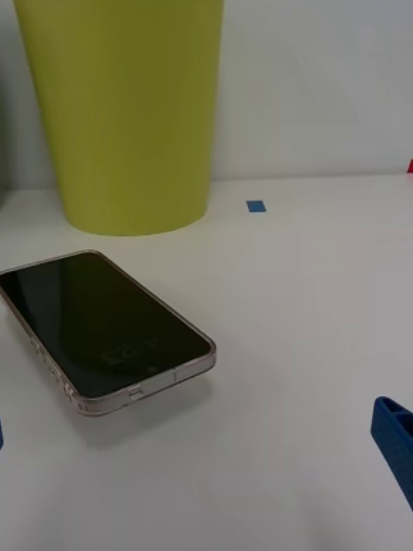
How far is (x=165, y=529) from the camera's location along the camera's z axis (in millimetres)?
213

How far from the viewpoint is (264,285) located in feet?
1.329

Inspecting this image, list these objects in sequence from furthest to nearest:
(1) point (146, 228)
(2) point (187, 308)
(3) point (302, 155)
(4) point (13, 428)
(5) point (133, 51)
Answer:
(3) point (302, 155)
(1) point (146, 228)
(5) point (133, 51)
(2) point (187, 308)
(4) point (13, 428)

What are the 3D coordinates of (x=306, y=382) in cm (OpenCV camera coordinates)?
(5.9, 6.4, 30.0)

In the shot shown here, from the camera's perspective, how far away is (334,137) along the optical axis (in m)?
0.647

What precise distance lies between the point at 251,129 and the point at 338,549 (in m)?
0.518

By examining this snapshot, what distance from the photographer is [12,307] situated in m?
0.301

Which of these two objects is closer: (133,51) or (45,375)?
(45,375)

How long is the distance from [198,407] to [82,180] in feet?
0.917

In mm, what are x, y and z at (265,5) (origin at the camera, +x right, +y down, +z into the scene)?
(66, -304, 562)

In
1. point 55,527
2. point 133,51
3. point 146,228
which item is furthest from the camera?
point 146,228

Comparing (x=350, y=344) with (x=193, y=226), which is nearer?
(x=350, y=344)

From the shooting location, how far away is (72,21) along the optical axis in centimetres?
39.2

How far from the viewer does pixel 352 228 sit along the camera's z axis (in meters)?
0.511

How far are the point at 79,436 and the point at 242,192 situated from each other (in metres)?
0.414

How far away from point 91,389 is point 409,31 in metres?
0.575

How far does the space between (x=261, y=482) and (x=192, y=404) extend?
0.063 meters

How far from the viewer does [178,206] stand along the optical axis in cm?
50.2

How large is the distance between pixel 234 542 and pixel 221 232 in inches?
13.25

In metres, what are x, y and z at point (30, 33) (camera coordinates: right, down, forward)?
(-0.152, -0.208, 0.422)

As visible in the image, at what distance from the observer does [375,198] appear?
1.933ft

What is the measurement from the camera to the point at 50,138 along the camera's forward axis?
478mm

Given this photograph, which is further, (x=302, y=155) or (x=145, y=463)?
(x=302, y=155)
